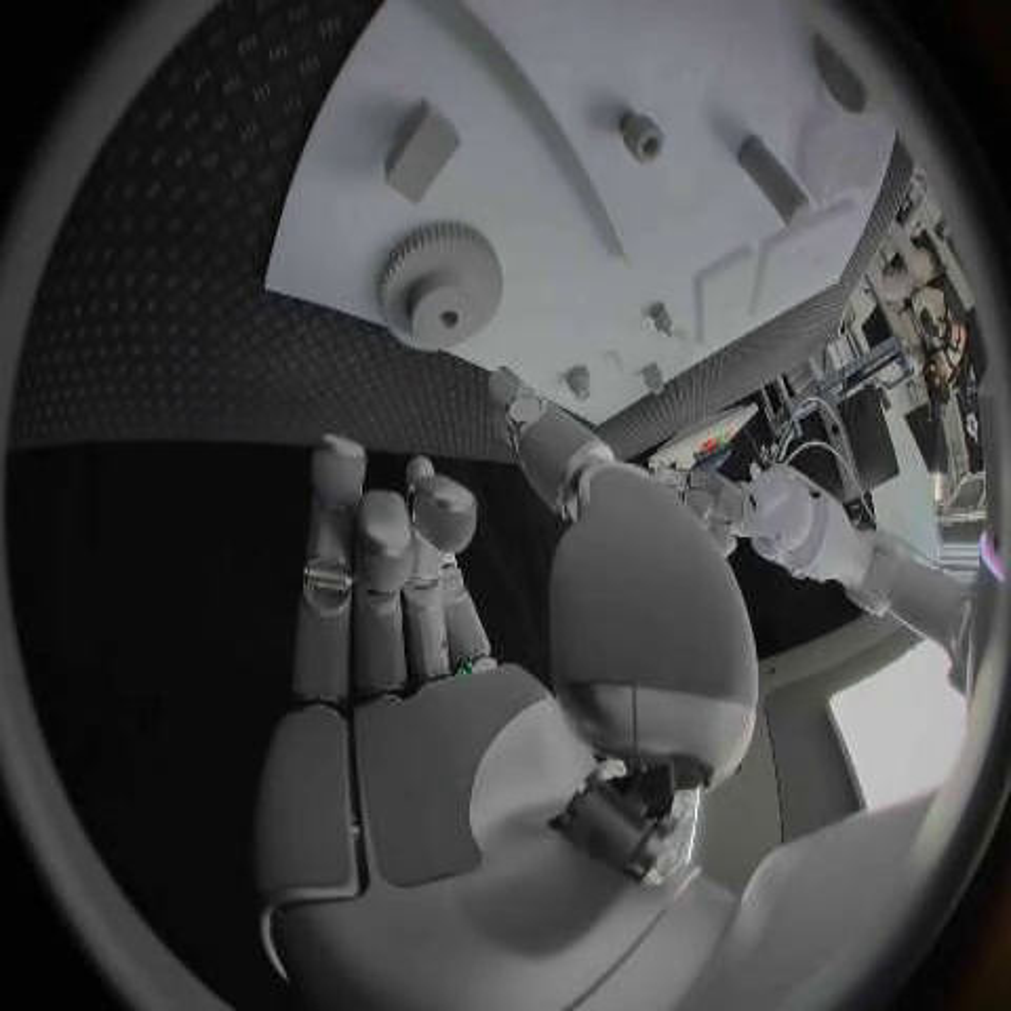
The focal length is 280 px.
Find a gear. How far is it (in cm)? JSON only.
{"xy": [441, 285], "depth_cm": 10.3}
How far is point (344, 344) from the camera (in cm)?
13.6
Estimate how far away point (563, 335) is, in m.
0.190
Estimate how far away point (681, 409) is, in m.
0.460
